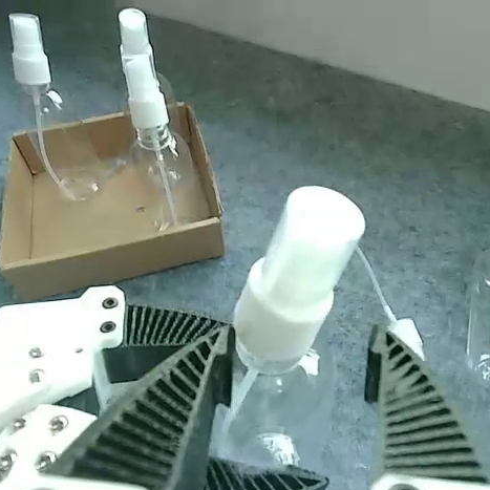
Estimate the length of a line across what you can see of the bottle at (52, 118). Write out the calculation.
Physical size: about 14.4 cm
Opposite edges: (10, 27), (89, 196)
Apparent size = sqrt((89 - 10)^2 + (196 - 27)^2) = 187 px
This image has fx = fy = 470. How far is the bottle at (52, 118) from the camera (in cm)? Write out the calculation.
Depth = focal length * physical size / apparent size = 470 * 14.4 / 187 = 36.2 cm
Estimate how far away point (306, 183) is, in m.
0.419
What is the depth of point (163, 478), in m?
0.080
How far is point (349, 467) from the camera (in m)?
0.275
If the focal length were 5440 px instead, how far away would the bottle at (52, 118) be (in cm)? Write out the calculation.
Depth = focal length * physical size / apparent size = 5440 * 14.4 / 187 = 418.9 cm
